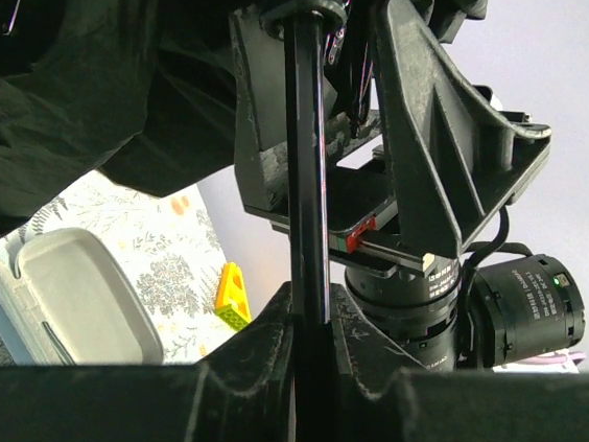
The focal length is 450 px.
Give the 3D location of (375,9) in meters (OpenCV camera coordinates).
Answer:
(0.022, -0.057, 0.122)

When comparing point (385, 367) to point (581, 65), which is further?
point (581, 65)

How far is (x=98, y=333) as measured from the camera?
46.0 centimetres

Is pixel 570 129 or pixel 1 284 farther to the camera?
pixel 570 129

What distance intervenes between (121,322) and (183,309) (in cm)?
17.9

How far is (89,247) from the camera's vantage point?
47.0cm

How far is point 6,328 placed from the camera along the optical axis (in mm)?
340

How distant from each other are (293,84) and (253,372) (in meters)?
0.064

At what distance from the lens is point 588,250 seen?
2.421ft

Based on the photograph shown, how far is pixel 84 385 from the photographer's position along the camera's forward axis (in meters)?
0.034

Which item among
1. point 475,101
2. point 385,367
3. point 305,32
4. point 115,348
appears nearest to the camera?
point 385,367

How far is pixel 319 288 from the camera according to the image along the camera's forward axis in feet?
0.331

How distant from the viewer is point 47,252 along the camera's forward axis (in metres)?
0.447

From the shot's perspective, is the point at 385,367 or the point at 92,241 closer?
the point at 385,367

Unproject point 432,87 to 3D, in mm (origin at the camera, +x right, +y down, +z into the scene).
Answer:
(45, -44, 146)

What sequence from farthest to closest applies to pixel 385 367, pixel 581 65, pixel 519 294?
1. pixel 581 65
2. pixel 519 294
3. pixel 385 367

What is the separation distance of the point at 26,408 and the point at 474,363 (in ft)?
0.852

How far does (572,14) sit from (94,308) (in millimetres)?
862

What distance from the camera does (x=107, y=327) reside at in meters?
0.467

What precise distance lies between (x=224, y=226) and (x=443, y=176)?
758mm

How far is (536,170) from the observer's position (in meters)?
0.192

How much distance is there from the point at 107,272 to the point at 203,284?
0.276m

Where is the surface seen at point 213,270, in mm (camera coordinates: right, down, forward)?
(-141, 87, 798)
